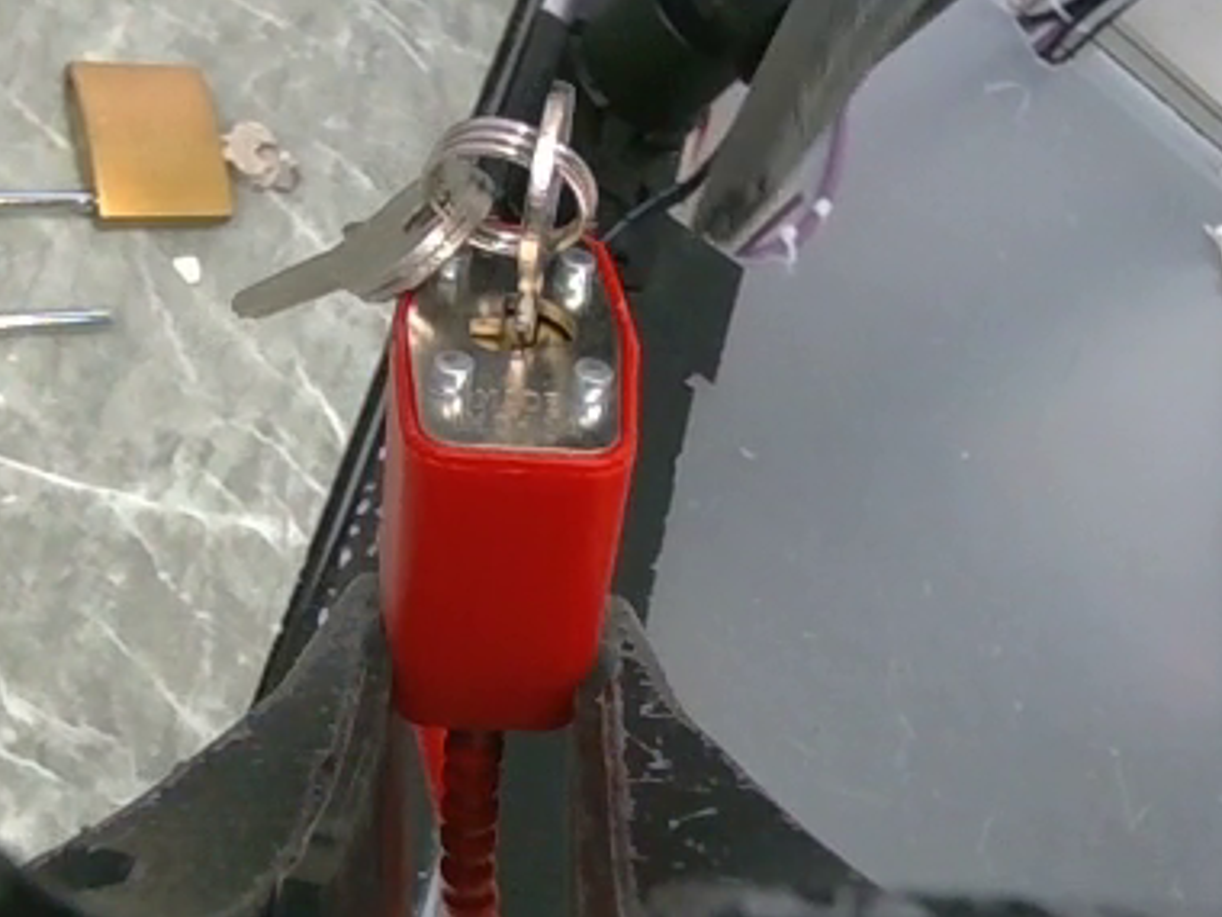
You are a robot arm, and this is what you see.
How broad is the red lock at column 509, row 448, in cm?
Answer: 1.8 cm.
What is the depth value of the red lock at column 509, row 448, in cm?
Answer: 9.9 cm.
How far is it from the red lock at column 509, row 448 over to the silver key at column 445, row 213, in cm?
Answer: 2.2 cm.
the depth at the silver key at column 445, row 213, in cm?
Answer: 10.9 cm.
